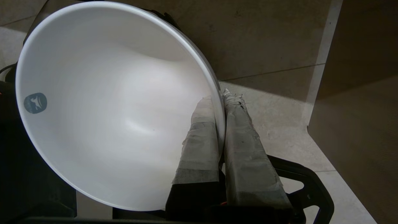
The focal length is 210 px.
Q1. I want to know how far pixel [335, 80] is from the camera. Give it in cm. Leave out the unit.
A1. 45.1

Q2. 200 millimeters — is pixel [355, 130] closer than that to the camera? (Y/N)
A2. N.

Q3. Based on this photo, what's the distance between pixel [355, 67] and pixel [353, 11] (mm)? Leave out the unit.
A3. 133

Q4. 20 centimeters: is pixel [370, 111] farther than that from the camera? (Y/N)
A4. Y.

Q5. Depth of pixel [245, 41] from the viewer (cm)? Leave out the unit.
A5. 59.8

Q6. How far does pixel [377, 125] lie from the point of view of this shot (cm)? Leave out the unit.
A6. 29.2

